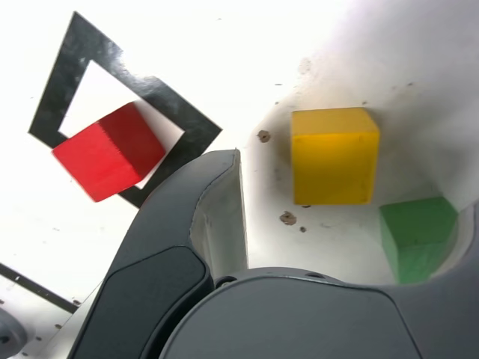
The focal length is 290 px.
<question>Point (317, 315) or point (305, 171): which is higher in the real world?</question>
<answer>point (317, 315)</answer>
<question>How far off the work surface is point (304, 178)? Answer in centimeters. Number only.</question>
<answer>4.1</answer>
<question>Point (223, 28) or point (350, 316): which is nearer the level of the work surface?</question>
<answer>point (223, 28)</answer>
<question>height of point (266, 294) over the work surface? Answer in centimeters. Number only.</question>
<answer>13.4</answer>
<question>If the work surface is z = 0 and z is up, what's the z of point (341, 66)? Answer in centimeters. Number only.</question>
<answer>0.0</answer>
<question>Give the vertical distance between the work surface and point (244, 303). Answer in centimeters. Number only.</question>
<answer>13.6</answer>
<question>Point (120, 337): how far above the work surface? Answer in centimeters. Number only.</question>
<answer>14.3</answer>
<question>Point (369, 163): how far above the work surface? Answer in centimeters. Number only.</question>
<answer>4.1</answer>
